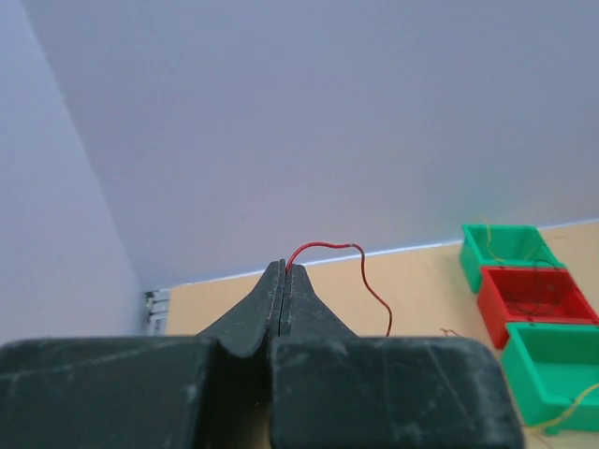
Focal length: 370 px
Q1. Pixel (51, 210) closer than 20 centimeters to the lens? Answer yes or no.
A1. No.

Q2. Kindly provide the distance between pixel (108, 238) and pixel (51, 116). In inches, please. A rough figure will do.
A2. 7 inches.

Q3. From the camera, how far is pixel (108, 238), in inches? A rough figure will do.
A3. 22 inches.

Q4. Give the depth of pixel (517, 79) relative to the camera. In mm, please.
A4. 602 millimeters.

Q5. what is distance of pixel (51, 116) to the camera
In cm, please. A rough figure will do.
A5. 42 centimeters.

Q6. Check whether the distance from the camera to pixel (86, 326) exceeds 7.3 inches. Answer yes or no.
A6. Yes.

